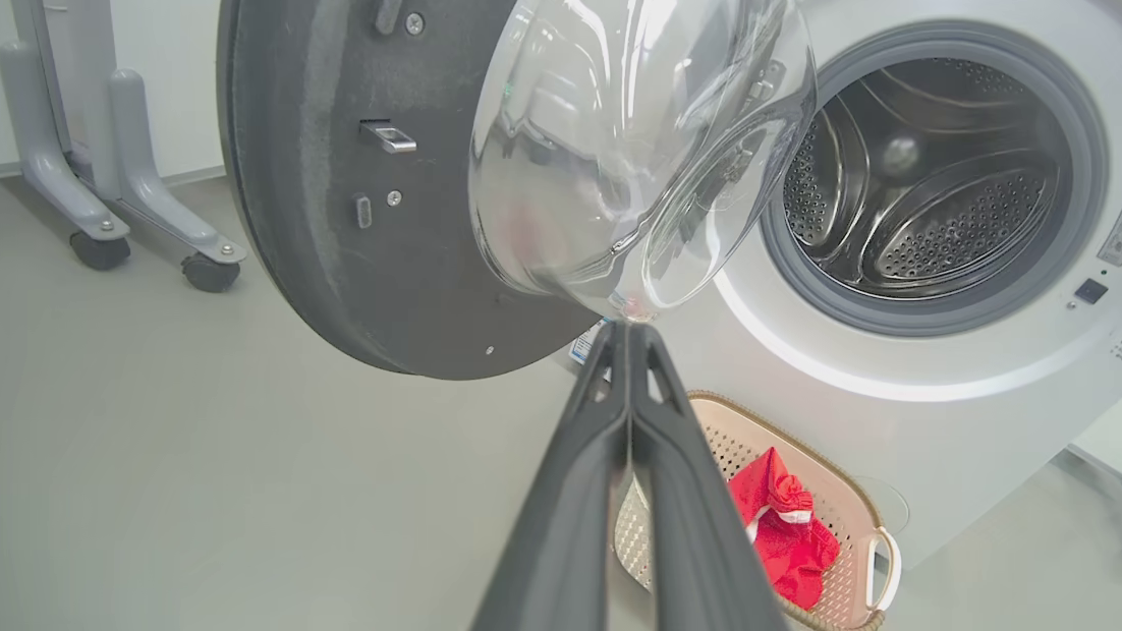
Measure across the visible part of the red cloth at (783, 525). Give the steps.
Physical size ~ 16.9 cm
Opposite edges: (749, 465), (821, 592)
Size in pixels = sqrt((821 - 749)**2 + (592 - 465)**2) = 146 px
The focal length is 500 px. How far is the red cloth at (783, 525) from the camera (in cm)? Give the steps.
Depth = focal length * physical size / size in pixels = 500 * 16.9 / 146 = 57.9 cm
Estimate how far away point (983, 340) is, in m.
0.55
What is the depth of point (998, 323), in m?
0.54
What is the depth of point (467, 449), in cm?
61.2
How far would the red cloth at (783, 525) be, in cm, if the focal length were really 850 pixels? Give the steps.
Depth = focal length * physical size / size in pixels = 850 * 16.9 / 146 = 98.4 cm
